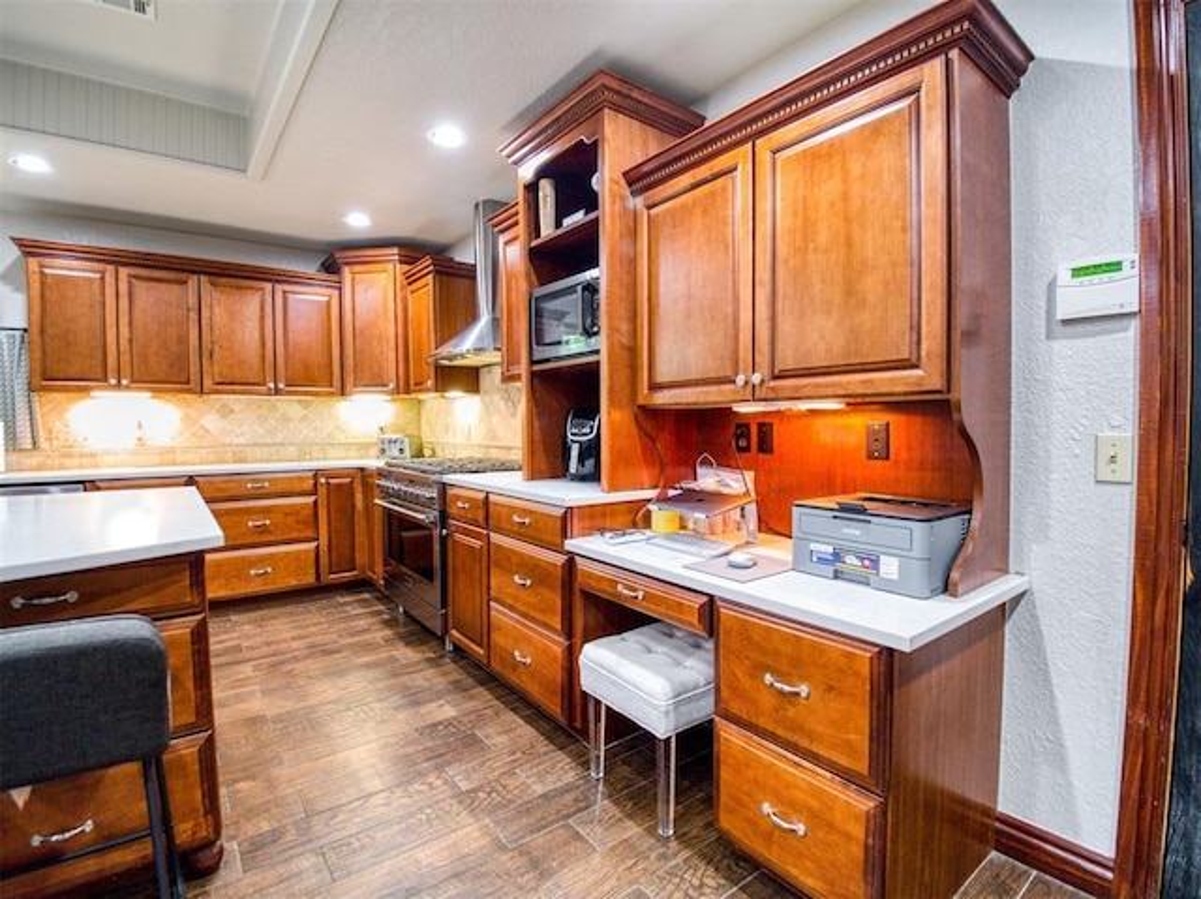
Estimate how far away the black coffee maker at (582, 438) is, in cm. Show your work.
Opposite edges: (583, 406), (581, 480)
True span ≈ 33.8 cm
Span in pixels = √((583 − 581)² + (480 − 406)²) = 74 px
Focal length ≈ 590 px
Depth = focal length × true span ÷ span in pixels = 590 × 33.8 ÷ 74 = 269.5 cm
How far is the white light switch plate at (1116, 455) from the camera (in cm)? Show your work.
Opposite edges: (1113, 433), (1113, 484)
True span ≈ 12.8 cm
Span in pixels = 484 − 433 = 51 px
Depth = focal length × true span ÷ span in pixels = 590 × 12.8 ÷ 51 = 148.1 cm
